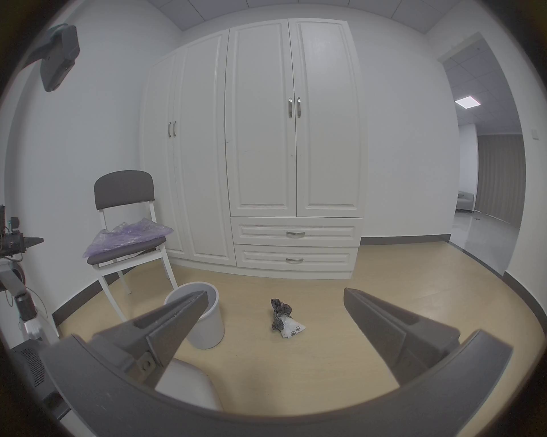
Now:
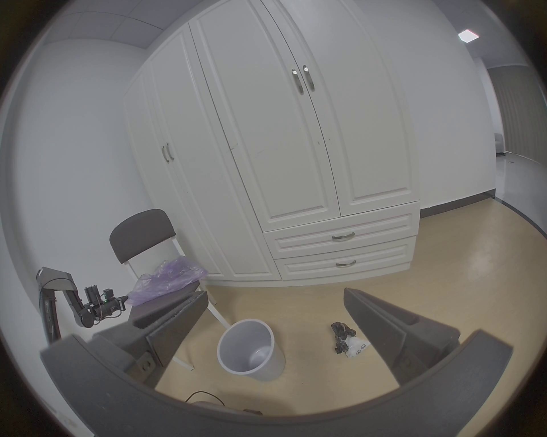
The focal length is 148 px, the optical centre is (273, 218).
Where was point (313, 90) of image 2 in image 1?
[299, 117]
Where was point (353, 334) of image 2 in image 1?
[289, 312]
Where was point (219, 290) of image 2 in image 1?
[177, 268]
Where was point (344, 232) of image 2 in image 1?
[297, 230]
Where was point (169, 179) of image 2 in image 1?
[164, 151]
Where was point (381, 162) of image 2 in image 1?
[335, 181]
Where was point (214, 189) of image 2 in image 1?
[201, 170]
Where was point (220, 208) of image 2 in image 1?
[201, 187]
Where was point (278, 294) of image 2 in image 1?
[230, 279]
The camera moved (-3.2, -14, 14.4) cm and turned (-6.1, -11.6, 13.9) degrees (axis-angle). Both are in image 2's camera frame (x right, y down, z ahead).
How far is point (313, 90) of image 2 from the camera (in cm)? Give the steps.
Same point in image 1: (299, 117)
Lens distortion: too large to triangulate
Estimated depth ≈ 44.8 cm
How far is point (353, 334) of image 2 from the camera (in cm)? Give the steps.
Same point in image 1: (289, 312)
Lens distortion: too large to triangulate
Estimated depth ≈ 40.6 cm
